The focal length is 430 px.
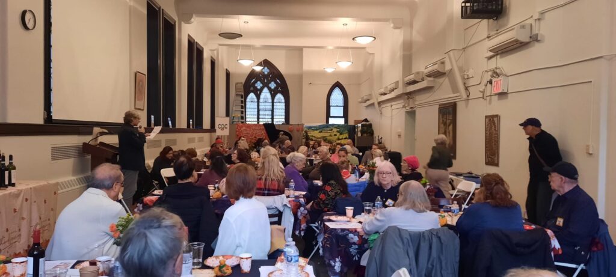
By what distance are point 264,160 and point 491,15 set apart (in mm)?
4961

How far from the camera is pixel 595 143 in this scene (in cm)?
505

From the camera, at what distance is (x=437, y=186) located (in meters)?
6.10

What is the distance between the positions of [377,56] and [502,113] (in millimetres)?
10346

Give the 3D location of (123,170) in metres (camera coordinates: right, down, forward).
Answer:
(-2.77, 0.49, 6.39)

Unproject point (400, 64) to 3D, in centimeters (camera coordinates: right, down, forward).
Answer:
(283, -227, 1310)

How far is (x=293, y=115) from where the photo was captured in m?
22.0

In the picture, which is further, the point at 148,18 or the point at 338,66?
the point at 338,66

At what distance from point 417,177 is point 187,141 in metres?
8.48

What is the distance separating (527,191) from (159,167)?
6183 mm

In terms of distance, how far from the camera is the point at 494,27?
25.1ft

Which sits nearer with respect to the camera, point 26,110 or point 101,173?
point 101,173

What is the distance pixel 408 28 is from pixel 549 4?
689 centimetres

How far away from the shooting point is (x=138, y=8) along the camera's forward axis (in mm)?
8773

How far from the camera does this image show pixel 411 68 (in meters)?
12.9

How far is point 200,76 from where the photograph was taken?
1516 centimetres

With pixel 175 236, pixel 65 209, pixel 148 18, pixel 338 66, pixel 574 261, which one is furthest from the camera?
pixel 338 66

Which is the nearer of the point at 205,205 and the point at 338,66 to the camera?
the point at 205,205

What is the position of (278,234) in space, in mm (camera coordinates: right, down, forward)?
(-250, 806, 3576)

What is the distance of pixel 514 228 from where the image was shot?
3.42 meters

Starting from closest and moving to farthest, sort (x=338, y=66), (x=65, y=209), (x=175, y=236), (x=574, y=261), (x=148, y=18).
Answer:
(x=175, y=236)
(x=65, y=209)
(x=574, y=261)
(x=148, y=18)
(x=338, y=66)

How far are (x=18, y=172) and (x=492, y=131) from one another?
7.10 m

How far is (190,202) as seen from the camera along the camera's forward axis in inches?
142
